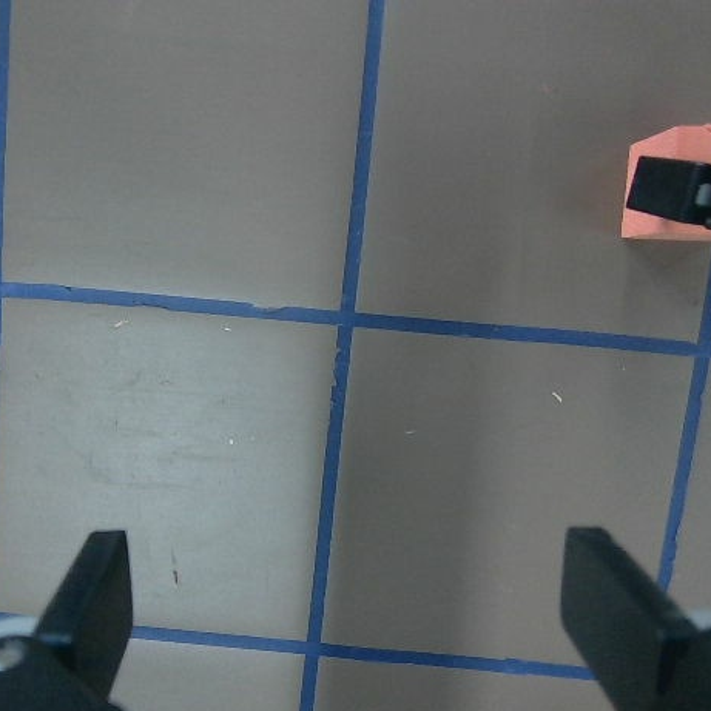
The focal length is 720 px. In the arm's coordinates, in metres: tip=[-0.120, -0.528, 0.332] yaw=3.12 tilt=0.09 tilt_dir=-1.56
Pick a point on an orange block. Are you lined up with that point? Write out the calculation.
Orange block: pixel (710, 142)
Where the gripper would land: (323, 370)
Offset right in the picture ≈ 0.219 m
Offset up in the picture ≈ 0.135 m
Picture right, in the arm's axes = (cos(yaw), sin(yaw)) = (cos(3.12), sin(3.12)) = (-1.000, 0.022)
Picture up, in the arm's axes = (-sin(yaw), cos(yaw)) = (-0.022, -1.000)
Move = offset right × picture right + offset up × picture up = 0.219 × (-1.000, 0.022) + 0.135 × (-0.022, -1.000) = (-0.222, -0.130) m
New position = tip + move = (-0.120, -0.528) + (-0.222, -0.130) = (-0.342, -0.658) m
Length of the move = √((-0.222)² + (-0.130)²) = 0.257 m
Lined up (within 0.02 m)? 0.257 ≥ 0.02, so no
